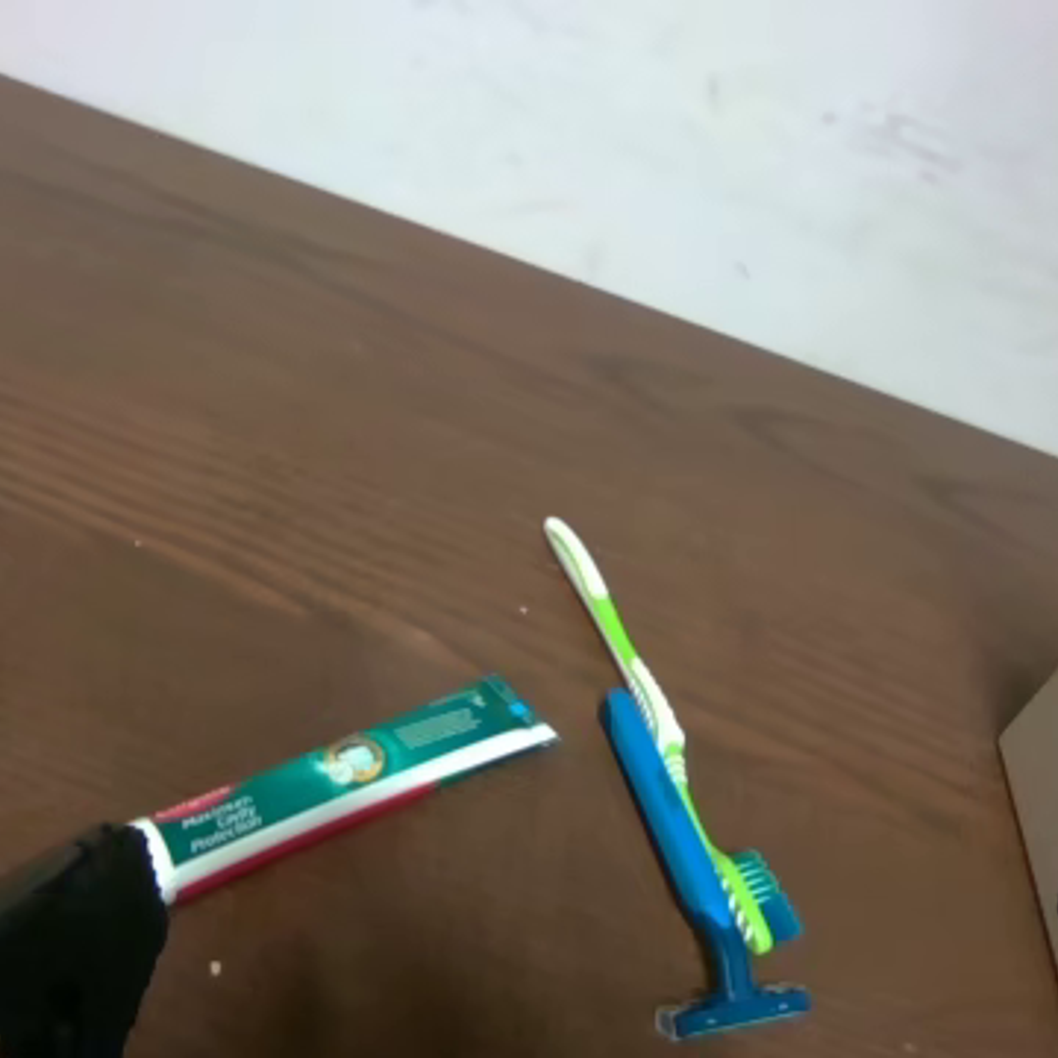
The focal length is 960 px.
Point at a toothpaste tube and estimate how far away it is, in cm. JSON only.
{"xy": [271, 812], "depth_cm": 23.9}
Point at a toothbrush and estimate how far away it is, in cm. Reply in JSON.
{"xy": [753, 897], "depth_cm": 27.4}
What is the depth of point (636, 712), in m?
0.316
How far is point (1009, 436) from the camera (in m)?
0.616
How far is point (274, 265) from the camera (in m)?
0.498
